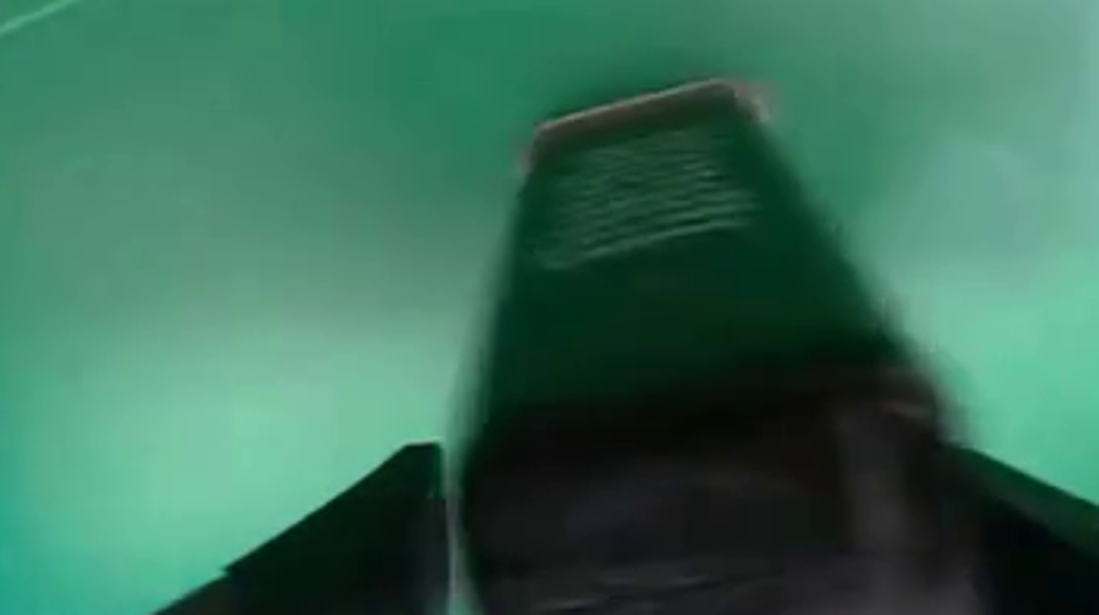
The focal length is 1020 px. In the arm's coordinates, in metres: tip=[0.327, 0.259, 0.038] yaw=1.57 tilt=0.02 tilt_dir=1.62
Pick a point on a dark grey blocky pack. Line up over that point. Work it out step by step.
Dark grey blocky pack: pixel (664, 265)
Spot straight below the gripper: (689, 488)
Offset right in the image ≈ -0.006 m
Offset up in the image ≈ 0.032 m
Image right, in the arm's axes = (cos(yaw), sin(yaw)) = (cos(1.57), sin(1.57)) = (0.001, 1.000)
Image up, in the arm's axes = (-sin(yaw), cos(yaw)) = (-1.000, 0.001)
Move = offset right × image right + offset up × image up = -0.006 × (0.001, 1.000) + 0.032 × (-1.000, 0.001) = (-0.032, -0.006) m
Goal = tip + move = (0.327, 0.259) + (-0.032, -0.006) = (0.295, 0.253) m
Length of the move = √((-0.032)² + (-0.006)²) = 0.033 m
Lined up before the move (within 0.02 m)? 0.033 ≥ 0.02, so no
